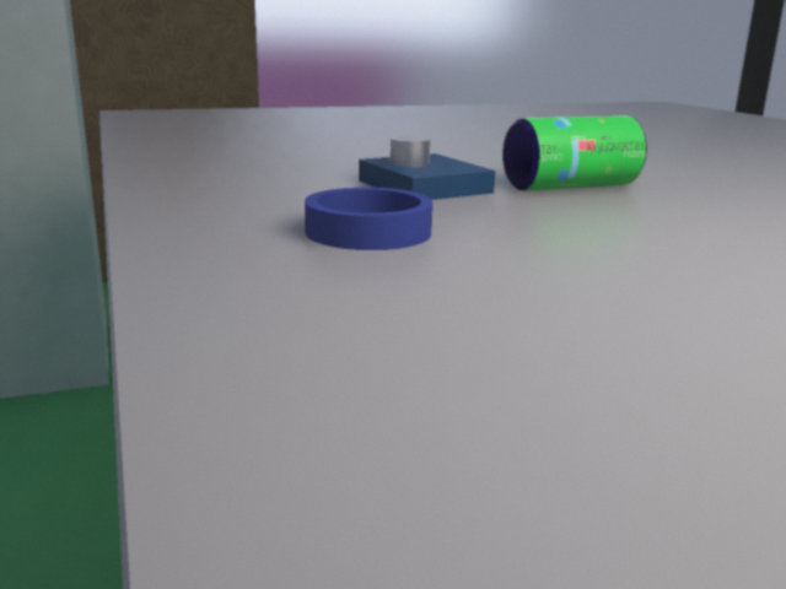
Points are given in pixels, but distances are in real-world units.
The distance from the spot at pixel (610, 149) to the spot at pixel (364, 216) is 12 inches.
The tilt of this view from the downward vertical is 70 degrees.
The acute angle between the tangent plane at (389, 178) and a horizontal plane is 89 degrees.
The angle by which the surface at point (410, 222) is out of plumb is 0 degrees.
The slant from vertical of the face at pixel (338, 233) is 0 degrees.
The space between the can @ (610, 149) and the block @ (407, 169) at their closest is 1 inch.
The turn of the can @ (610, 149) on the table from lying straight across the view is 20 degrees.
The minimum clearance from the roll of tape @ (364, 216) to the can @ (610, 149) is 6 inches.
